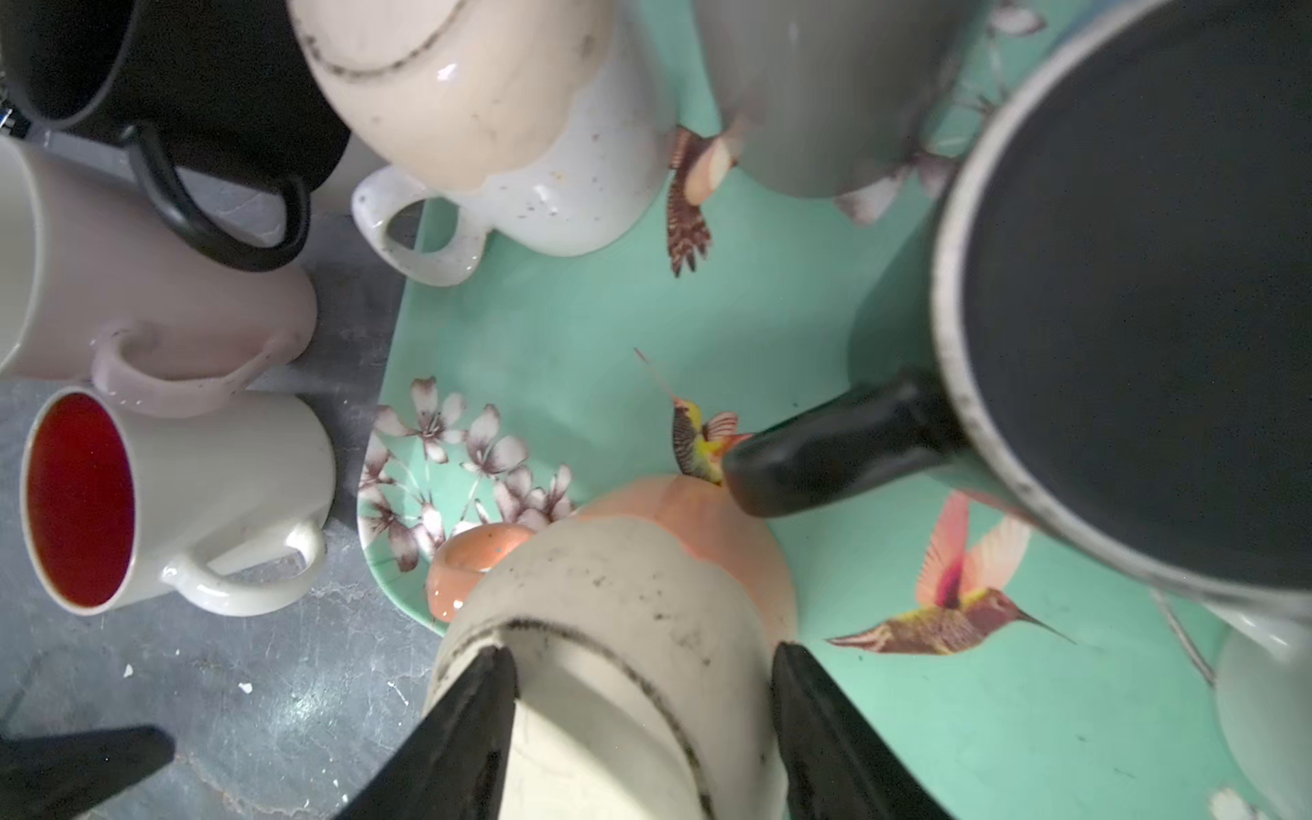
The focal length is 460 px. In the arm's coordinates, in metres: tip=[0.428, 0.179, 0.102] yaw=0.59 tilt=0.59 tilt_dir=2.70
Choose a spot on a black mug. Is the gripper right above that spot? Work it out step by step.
Black mug: at (1135, 319)
Going straight down, the gripper lands at: (636, 669)
Gap right in the picture ≈ 0.075 m
Gap up in the picture ≈ 0.060 m
Picture right, in the arm's axes = (cos(yaw), sin(yaw)) = (cos(0.59), sin(0.59)) = (0.831, 0.556)
Picture up, in the arm's axes = (-sin(yaw), cos(yaw)) = (-0.556, 0.831)
Move = gap right × picture right + gap up × picture up = 0.075 × (0.831, 0.556) + 0.060 × (-0.556, 0.831) = (0.029, 0.092) m
Goal = tip + move = (0.428, 0.179) + (0.029, 0.092) = (0.457, 0.271) m
Length of the move = √(0.029² + 0.092²) = 0.096 m
Lined up (within 0.02 m)? 0.096 ≥ 0.02, so no
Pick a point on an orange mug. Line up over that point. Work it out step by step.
Orange mug: at (624, 603)
Going straight down, the gripper lands at: (636, 669)
Gap right in the picture ≈ -0.001 m
Gap up in the picture ≈ 0.014 m
Picture right, in the arm's axes = (cos(yaw), sin(yaw)) = (cos(0.59), sin(0.59)) = (0.831, 0.556)
Picture up, in the arm's axes = (-sin(yaw), cos(yaw)) = (-0.556, 0.831)
Move = gap right × picture right + gap up × picture up = -0.001 × (0.831, 0.556) + 0.014 × (-0.556, 0.831) = (-0.009, 0.011) m
Goal = tip + move = (0.428, 0.179) + (-0.009, 0.011) = (0.419, 0.190) m
Length of the move = √((-0.009)² + 0.011²) = 0.014 m
Lined up before moving (within 0.02 m)? 0.014 < 0.02, so yes
